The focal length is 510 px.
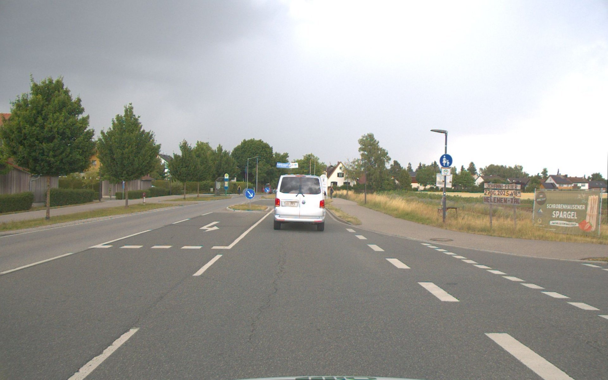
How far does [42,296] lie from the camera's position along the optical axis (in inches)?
280

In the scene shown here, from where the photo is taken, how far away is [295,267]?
993cm

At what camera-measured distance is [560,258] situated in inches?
517

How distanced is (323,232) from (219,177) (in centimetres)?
5966

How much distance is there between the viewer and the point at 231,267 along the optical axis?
9.83 meters

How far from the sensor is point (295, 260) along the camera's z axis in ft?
35.1

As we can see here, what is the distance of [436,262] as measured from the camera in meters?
11.0

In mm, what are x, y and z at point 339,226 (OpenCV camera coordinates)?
(1262, 1555, 20901)

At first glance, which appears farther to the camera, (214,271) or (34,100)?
(34,100)

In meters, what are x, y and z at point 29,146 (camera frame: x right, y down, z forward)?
(-14.38, -1.97, 26.36)

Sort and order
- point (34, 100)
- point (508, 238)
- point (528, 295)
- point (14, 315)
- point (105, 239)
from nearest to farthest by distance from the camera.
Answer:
1. point (14, 315)
2. point (528, 295)
3. point (105, 239)
4. point (508, 238)
5. point (34, 100)

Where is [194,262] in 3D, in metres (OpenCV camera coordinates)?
(-2.29, 1.45, 10.19)

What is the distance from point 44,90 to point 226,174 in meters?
41.4

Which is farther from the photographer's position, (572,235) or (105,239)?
(572,235)

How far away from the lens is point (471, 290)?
304 inches

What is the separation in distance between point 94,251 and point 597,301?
10.1 metres

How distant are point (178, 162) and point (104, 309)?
52406 millimetres

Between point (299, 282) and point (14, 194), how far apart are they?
38462 mm

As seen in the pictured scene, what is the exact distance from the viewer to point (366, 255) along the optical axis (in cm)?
1176

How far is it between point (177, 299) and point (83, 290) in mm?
1664

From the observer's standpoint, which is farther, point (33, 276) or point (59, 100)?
point (59, 100)

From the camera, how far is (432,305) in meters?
6.72

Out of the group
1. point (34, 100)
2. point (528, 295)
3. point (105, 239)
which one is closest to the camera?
point (528, 295)
